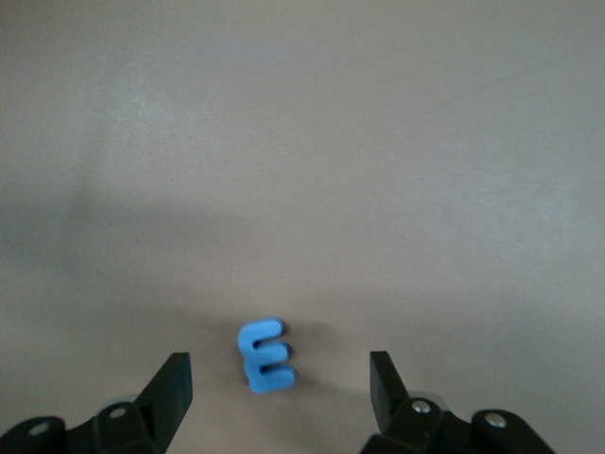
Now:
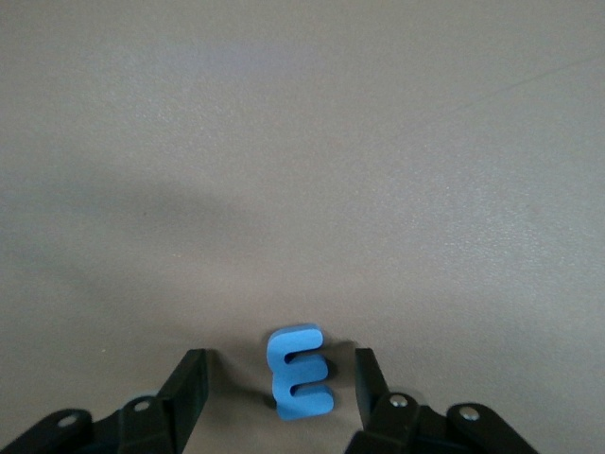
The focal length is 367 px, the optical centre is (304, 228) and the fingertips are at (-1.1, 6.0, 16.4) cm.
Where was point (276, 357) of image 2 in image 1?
[245, 344]
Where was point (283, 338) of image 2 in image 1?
[250, 328]
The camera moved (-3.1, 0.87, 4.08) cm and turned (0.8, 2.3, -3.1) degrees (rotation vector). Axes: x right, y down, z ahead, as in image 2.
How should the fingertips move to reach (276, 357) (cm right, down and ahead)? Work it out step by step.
Match in image 1: (245, 344)
Lens distortion: small
Corrected for the turn = (245, 344) rotated by (-0.8, -2.3, 3.1) degrees = (223, 347)
Disparity in x = 223 - 276 = -53 px
Pixels from centre = 223 - 304 = -81 px
Depth = (focal length × move right - pixels from centre × move ahead) / disparity = (367 × (-3.1) - (-81) × 4.08) / (-53) = (-1137.7 - (-330.48)) / (-53) = -807.22 / (-53) = 15.2 cm
Right of the camera = (x - centre x) × depth / focal length = (276 - 304) × 15.2 / 367 = -1.2 cm
Down from the camera = (y - centre y) × depth / focal length = (357 - 228) × 15.2 / 367 = 5.3 cm
From the fingertips = (right, down, depth) - fingertips = (-1.2, 5.3, 15.2) - (-1.1, 6.0, 16.4) = (-0.1, -0.7, -1.2) cm
Between the fingers? yes
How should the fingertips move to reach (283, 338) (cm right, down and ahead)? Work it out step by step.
Match in image 1: (250, 328)
Lens distortion: small
Corrected for the turn = (250, 328) rotated by (-0.8, -2.3, 3.1) degrees = (229, 331)
Disparity in x = 229 - 283 = -54 px
Pixels from centre = 229 - 304 = -75 px
Depth = (focal length × move right - pixels from centre × move ahead) / disparity = (367 × (-3.1) - (-75) × 4.08) / (-54) = (-1137.7 - (-306)) / (-54) = -831.7 / (-54) = 15.4 cm
Right of the camera = (x - centre x) × depth / focal length = (283 - 304) × 15.4 / 367 = -0.9 cm
Down from the camera = (y - centre y) × depth / focal length = (338 - 228) × 15.4 / 367 = 4.6 cm
From the fingertips = (right, down, depth) - fingertips = (-0.9, 4.6, 15.4) - (-1.1, 6.0, 16.4) = (0.2, -1.4, -1.0) cm
Between the fingers? maybe
